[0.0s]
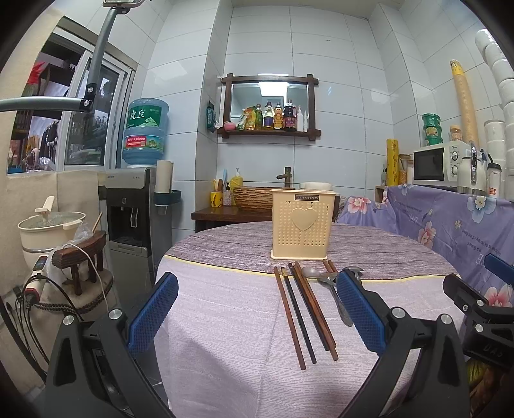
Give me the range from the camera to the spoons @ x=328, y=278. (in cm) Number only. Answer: 31.6
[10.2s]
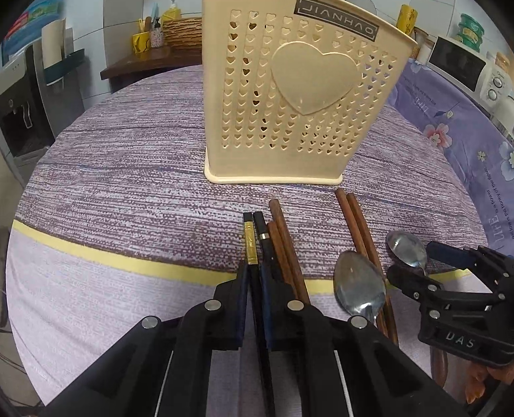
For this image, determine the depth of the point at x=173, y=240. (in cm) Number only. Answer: 13.3
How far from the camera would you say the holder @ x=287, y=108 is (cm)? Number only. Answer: 12.0
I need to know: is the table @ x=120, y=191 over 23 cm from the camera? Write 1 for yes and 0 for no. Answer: 0
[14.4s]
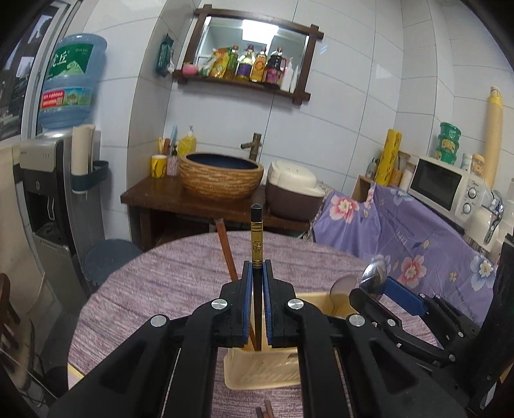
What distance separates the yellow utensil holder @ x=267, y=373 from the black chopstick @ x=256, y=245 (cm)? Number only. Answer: 16.7
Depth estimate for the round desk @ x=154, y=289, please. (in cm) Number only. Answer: 32.5
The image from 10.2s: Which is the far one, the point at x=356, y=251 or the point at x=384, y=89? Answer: point at x=356, y=251
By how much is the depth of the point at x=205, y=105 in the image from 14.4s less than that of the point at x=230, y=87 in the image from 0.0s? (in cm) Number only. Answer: 39.5
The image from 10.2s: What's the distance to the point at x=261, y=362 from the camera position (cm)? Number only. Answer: 9.2
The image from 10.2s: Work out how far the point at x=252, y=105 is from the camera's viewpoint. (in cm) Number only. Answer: 11.7
